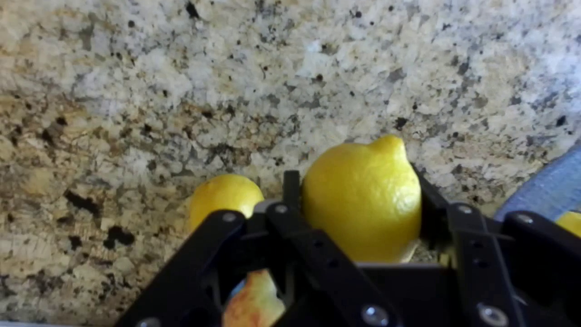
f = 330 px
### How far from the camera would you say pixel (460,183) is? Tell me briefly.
Seen from the camera, pixel (460,183) lies at a depth of 281 mm.

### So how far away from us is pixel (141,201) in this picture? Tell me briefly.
Seen from the camera, pixel (141,201) lies at a depth of 274 mm.

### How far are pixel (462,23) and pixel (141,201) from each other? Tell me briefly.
The distance of pixel (462,23) from pixel (141,201) is about 277 mm.

